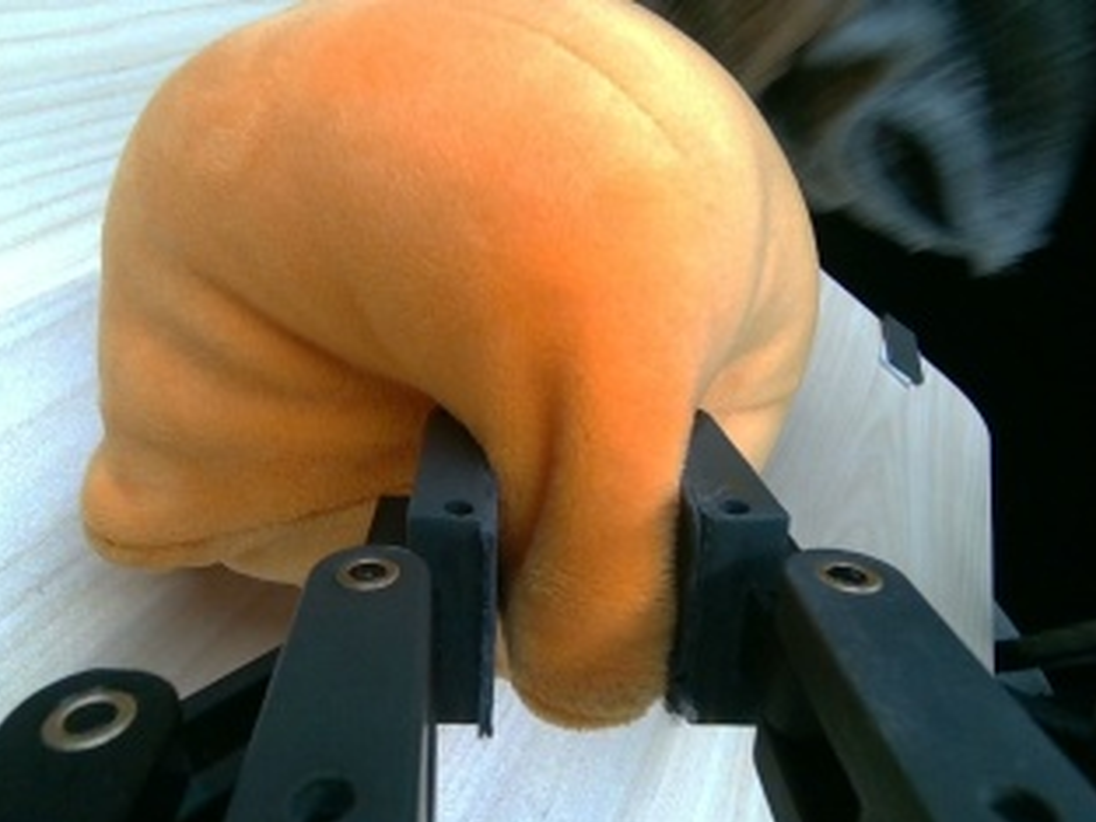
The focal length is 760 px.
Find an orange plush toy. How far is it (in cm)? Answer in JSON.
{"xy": [456, 211], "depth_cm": 7.6}
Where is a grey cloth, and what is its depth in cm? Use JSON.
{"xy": [933, 99], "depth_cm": 17.6}
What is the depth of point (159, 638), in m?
0.141
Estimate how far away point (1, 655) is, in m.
0.127
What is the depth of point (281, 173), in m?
0.081
